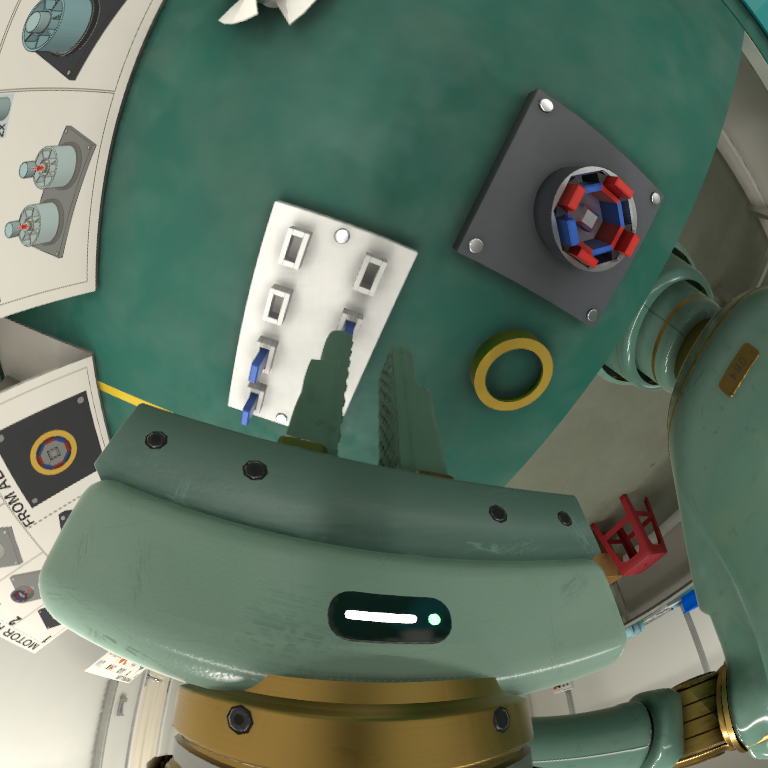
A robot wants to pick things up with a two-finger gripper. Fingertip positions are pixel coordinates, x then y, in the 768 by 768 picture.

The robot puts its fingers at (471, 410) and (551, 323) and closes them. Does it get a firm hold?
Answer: Yes

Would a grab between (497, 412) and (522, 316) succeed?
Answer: Yes

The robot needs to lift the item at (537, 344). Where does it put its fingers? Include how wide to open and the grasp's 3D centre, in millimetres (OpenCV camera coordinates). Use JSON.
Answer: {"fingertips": [[463, 397], [556, 337]], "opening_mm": 80, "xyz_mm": [88, -11, 223]}

